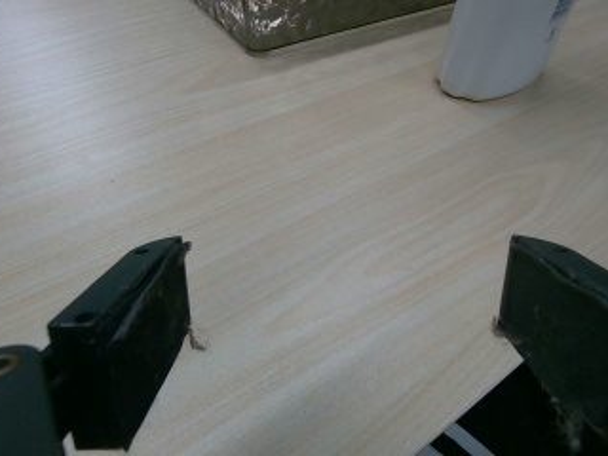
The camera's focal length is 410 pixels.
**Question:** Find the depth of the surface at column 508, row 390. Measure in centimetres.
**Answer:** 16 cm

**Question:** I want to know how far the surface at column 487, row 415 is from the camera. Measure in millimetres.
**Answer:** 150 mm

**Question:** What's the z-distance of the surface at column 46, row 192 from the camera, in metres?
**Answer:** 0.21 m

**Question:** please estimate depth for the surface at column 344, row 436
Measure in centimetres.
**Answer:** 14 cm

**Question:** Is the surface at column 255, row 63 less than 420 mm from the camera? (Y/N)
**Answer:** Y

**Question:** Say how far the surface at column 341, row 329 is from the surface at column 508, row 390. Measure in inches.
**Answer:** 3 in

